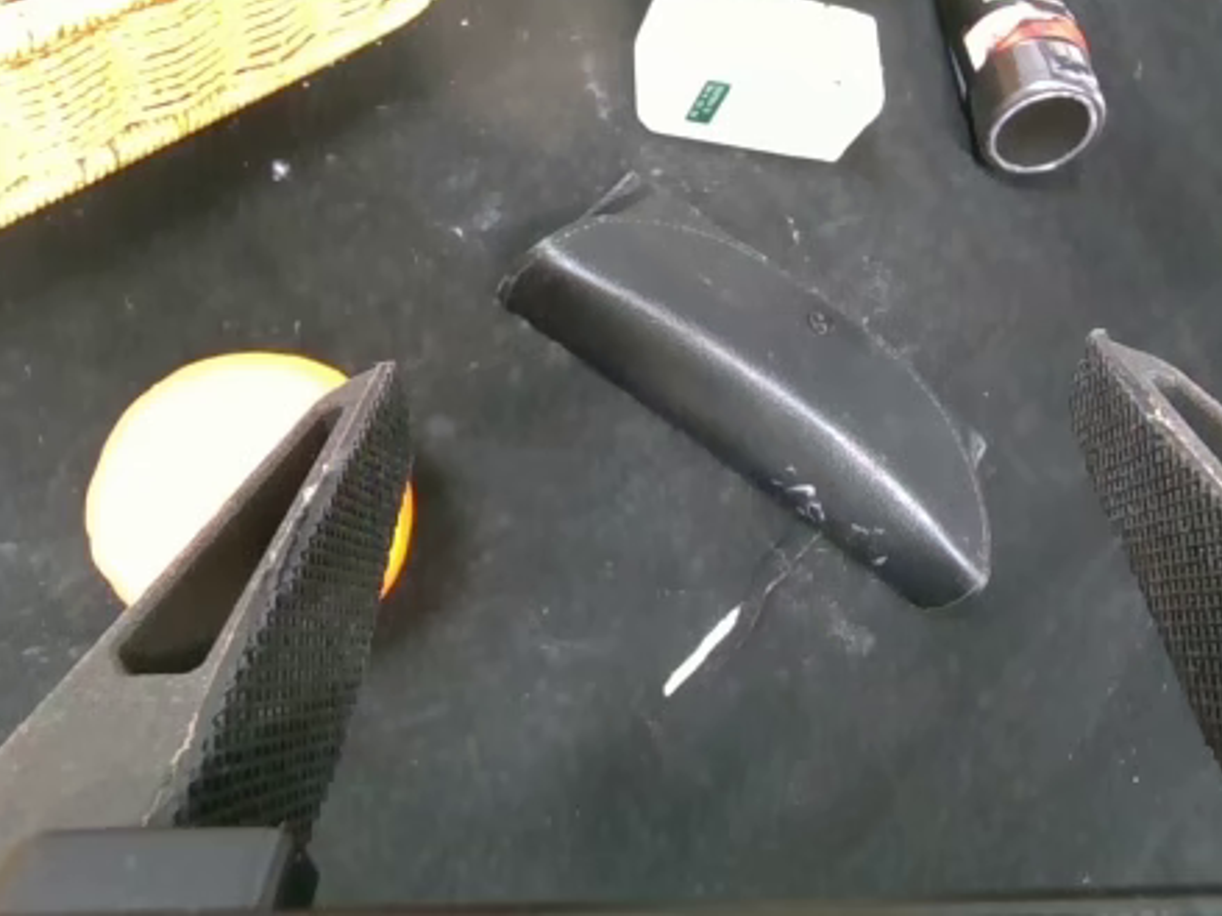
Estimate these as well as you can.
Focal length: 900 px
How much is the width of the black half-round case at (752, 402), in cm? 6.2 cm
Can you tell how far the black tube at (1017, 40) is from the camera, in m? 0.356 m
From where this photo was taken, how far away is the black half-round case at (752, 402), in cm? 27.3 cm
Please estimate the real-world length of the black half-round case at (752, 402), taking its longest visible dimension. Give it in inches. 6.5 in
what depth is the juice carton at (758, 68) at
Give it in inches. 11.8 in
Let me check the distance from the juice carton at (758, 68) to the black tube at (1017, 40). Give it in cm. 12.7 cm
